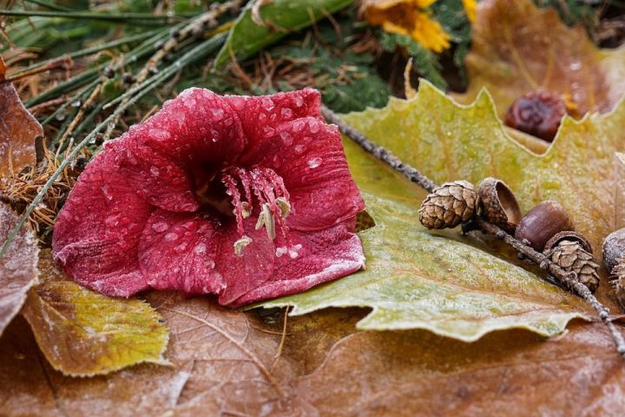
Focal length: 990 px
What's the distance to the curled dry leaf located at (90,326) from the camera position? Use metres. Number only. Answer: 0.301
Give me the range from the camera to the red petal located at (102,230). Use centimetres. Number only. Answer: 31.8
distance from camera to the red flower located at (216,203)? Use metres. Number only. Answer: 0.340
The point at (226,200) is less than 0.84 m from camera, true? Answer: yep
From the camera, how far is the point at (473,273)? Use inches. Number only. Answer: 12.8
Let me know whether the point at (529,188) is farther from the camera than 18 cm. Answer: yep
